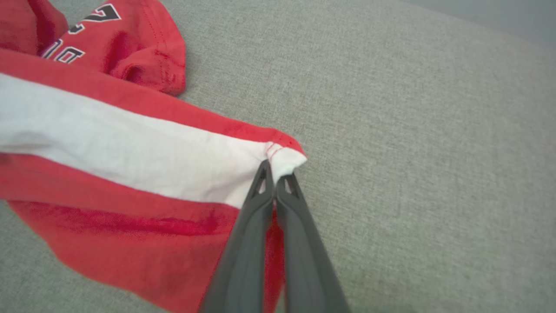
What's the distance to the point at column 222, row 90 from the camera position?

149 mm

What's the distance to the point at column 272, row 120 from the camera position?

141 mm

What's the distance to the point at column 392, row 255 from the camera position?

114 mm

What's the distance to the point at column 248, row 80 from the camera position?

154 mm

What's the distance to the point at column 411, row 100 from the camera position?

155 mm

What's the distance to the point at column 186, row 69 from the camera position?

156 mm

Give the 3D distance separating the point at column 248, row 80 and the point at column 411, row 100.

122 mm

